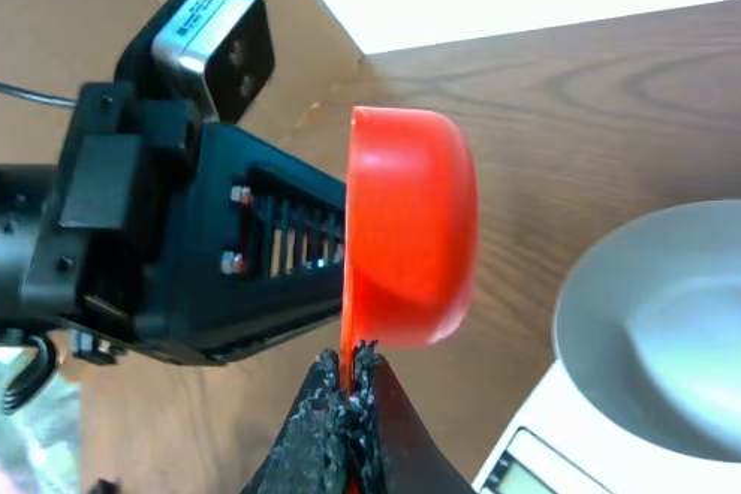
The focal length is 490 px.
- Would a 6.1 centimetres advance of the TCP along its approach vector fall short of the scoop?
- No
- From the wrist camera, does the scoop show up left or right of the gripper?
- Right
